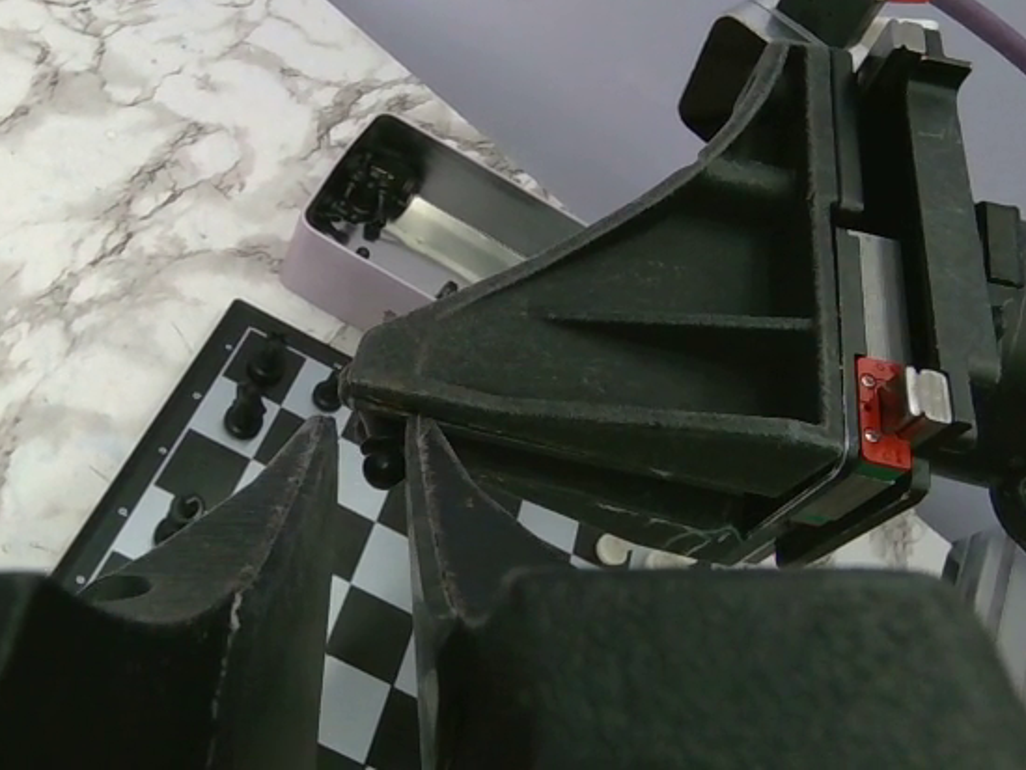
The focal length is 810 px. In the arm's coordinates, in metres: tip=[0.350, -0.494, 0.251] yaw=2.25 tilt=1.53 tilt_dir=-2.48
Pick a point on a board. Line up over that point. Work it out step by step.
Board: at (191, 457)
Where the gripper would land: (371, 434)
Gap right in the image ≈ -0.019 m
Gap up in the image ≈ 0.099 m (measured in the arm's xy plane; from this camera angle, the point appears below the landing spot)
Image right, in the arm's axes = (cos(yaw), sin(yaw)) = (cos(2.25), sin(2.25)) = (-0.628, 0.778)
Image up, in the arm's axes = (-sin(yaw), cos(yaw)) = (-0.778, -0.628)
Move = gap right · image right + gap up · image up = -0.019 · (-0.628, 0.778) + 0.099 · (-0.778, -0.628) = (-0.065, -0.077) m
Target = tip + move = (0.350, -0.494) + (-0.065, -0.077) = (0.285, -0.571) m
Distance to move = √((-0.065)² + (-0.077)²) = 0.101 m
Lined up before moving (within 0.02 m)? 0.101 ≥ 0.02, so no
